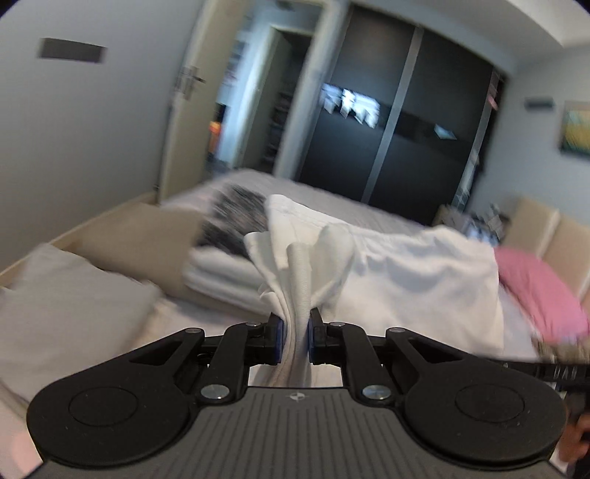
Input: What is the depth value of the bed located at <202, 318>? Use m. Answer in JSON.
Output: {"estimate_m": 0.45}
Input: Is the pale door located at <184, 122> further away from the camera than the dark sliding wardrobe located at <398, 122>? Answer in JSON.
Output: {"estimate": false}
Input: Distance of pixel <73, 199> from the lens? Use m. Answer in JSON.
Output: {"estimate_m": 1.07}
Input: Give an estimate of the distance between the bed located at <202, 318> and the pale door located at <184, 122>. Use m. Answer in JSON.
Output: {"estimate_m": 1.83}
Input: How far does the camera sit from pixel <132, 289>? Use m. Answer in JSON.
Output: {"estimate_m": 0.35}
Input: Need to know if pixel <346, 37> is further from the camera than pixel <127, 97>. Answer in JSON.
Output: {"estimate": true}
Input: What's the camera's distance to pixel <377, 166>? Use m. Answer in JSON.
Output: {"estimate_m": 2.43}
